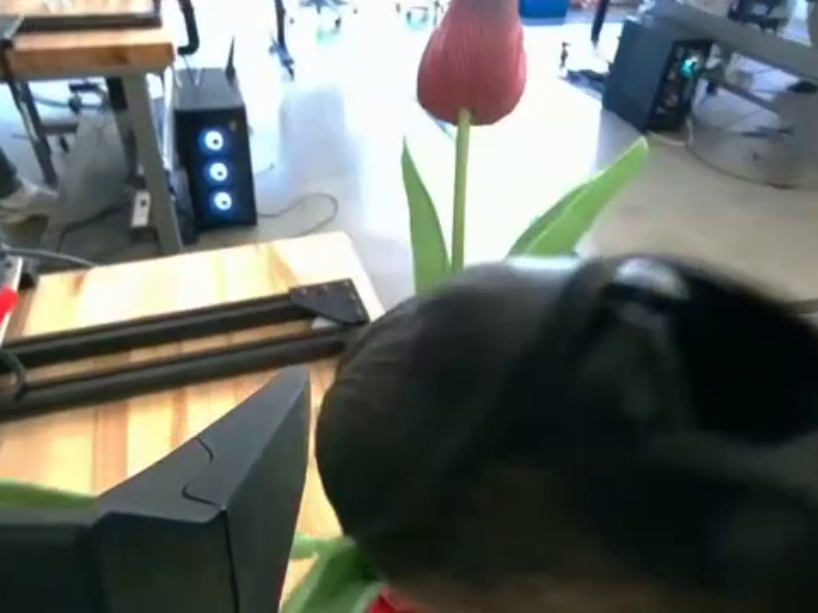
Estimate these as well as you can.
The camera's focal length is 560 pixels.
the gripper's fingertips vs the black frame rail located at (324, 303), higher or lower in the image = lower
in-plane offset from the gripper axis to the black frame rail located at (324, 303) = 5 cm left; 12 cm down
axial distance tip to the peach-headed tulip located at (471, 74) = 8 cm
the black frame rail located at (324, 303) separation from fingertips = 38 cm
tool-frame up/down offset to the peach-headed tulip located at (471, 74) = 6 cm up
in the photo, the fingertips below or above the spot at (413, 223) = below
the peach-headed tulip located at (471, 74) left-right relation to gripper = right
